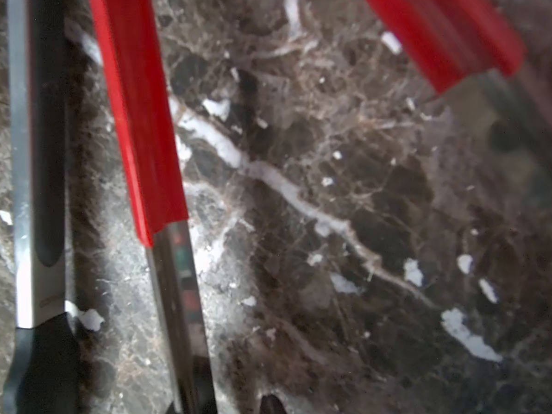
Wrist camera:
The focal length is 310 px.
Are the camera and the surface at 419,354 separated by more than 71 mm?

yes

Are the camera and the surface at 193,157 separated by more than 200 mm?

no

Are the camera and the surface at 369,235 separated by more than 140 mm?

no

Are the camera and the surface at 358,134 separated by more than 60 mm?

yes

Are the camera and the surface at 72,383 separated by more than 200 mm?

no

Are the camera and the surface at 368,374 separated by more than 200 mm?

no

